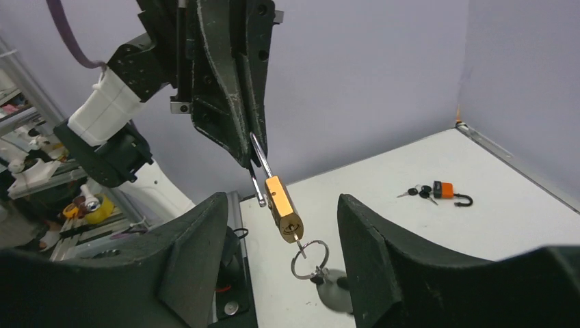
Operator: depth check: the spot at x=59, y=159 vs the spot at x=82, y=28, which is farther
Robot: spot at x=59, y=159
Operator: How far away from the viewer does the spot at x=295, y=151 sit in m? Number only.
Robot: 0.883
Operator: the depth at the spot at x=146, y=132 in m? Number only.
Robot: 0.746
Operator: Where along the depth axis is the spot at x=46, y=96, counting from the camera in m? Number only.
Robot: 0.630
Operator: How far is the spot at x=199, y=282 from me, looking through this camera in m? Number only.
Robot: 0.100
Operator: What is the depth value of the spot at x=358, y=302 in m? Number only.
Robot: 0.107
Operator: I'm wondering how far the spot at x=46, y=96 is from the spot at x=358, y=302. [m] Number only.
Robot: 0.779
